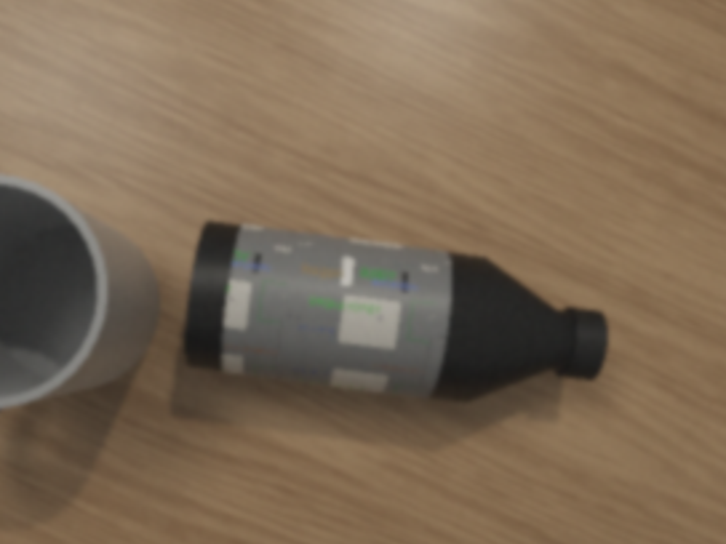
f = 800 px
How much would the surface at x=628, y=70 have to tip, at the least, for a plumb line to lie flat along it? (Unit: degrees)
90 deg
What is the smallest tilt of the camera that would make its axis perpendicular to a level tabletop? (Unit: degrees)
7 deg
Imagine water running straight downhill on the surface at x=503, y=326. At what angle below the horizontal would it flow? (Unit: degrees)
28 deg
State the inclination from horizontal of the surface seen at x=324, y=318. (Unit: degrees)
8 deg
